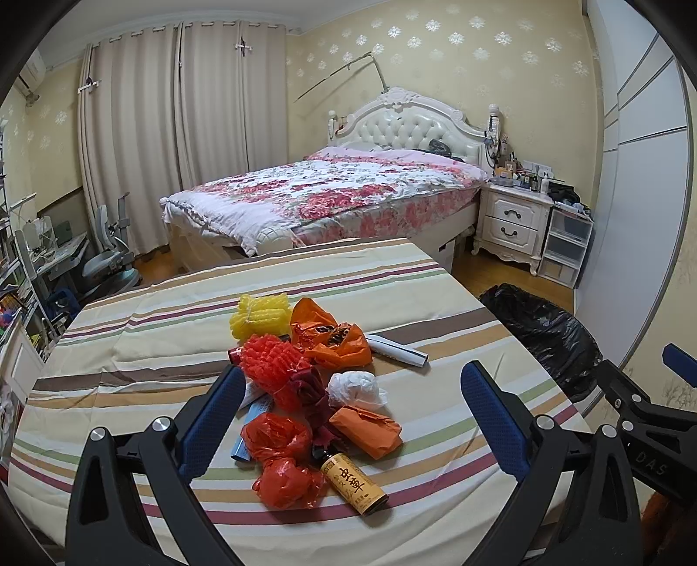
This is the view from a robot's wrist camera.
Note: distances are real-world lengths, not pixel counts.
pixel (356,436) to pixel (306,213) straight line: 0.68 m
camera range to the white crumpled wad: 0.21 m
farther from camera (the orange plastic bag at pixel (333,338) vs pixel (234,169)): Pixel (234,169)
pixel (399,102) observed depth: 2.01 m
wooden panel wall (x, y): Wooden panel wall not visible
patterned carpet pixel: Patterned carpet not found
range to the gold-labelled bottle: 0.15 m
